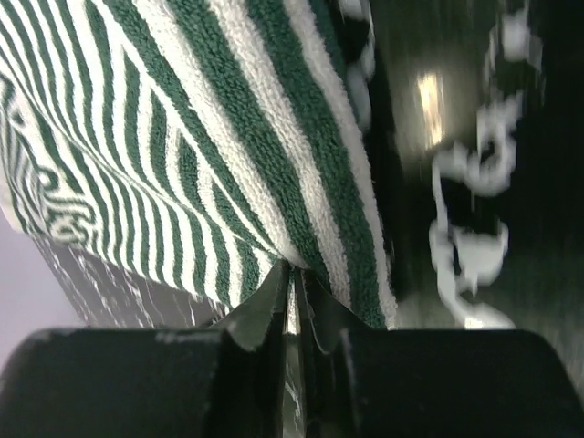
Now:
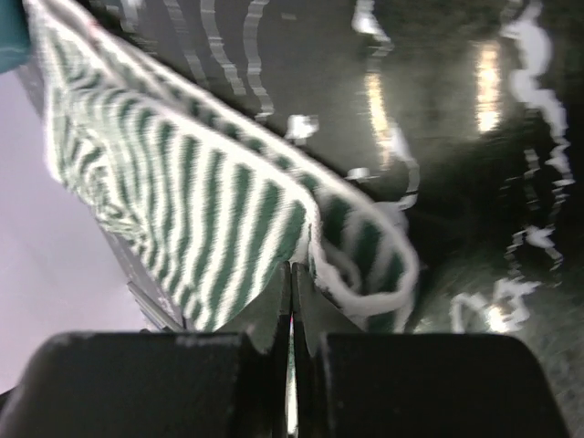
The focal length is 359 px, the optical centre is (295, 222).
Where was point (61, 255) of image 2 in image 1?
[5, 302]
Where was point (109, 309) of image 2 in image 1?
hidden
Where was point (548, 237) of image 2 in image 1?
[528, 20]
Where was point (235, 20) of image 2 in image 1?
out of view
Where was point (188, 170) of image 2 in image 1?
[130, 116]
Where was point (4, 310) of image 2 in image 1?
out of view
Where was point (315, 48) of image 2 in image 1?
out of view
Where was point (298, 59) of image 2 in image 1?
out of view
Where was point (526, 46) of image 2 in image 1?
out of view
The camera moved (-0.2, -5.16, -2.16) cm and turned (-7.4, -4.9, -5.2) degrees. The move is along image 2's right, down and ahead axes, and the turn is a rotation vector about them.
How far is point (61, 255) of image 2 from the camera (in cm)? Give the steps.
Same point in image 1: (5, 302)
Lens distortion: small
With the camera's turn undone = (5, 302) rotated by (7.4, 4.9, 5.2) degrees = (53, 228)
Parallax in y = 228 − 255 = -27 px
Pixels from centre = 228 − 222 = 6 px
Depth = (focal length × move down − pixels from centre × move ahead) / parallax = (359 × (-5.16) − 6 × (-2.16)) / (-27) = (-1852.44 − (-12.96)) / (-27) = -1839.48 / (-27) = 68.1 cm
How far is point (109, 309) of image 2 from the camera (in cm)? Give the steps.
Same point in image 1: hidden, so can't triangulate
Depth by eye ≈ 77.3 cm
